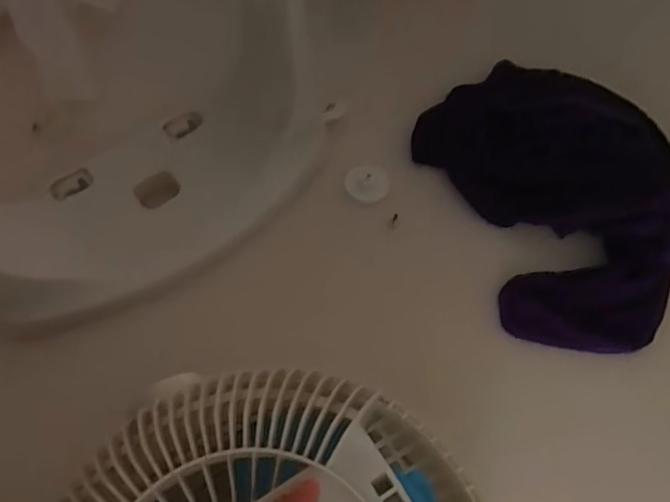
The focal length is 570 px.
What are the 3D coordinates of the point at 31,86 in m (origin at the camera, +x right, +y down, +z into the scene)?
(-0.260, -0.141, 0.486)

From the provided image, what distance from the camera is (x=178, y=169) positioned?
43.8 centimetres

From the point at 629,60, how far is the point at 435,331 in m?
0.583

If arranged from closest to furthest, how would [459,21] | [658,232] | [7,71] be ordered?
1. [658,232]
2. [7,71]
3. [459,21]

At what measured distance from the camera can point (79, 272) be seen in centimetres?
38.3

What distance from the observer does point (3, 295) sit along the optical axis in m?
0.359

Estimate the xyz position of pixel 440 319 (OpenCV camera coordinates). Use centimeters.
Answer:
(7.8, 5.1, 42.0)

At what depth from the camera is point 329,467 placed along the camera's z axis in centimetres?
22.2

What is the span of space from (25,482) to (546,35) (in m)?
0.725

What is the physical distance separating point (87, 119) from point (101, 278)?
0.182 m

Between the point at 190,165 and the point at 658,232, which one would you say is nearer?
the point at 658,232

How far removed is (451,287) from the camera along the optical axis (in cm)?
42.0

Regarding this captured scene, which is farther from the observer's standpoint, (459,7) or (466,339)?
(459,7)

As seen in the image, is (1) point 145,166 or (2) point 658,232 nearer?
(2) point 658,232

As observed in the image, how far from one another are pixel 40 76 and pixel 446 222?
361mm

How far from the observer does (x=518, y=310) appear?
0.389 m

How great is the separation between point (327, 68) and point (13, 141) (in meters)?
0.275

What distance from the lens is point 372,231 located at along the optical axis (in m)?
0.427

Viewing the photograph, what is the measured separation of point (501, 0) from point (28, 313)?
56.6cm

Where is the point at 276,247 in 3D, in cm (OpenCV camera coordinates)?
(-4.4, -0.3, 42.6)

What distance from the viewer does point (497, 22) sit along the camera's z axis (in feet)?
2.168

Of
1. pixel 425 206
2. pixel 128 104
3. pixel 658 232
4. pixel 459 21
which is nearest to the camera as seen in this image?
pixel 658 232

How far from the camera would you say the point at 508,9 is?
25.60 inches
